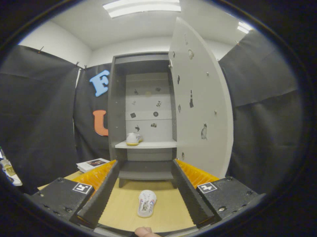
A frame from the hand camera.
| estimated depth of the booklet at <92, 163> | 24.9 inches. |
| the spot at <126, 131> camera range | 30.5 inches. |
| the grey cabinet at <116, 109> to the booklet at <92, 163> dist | 20.5 inches. |
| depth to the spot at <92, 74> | 41.7 inches. |
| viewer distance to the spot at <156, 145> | 22.3 inches. |
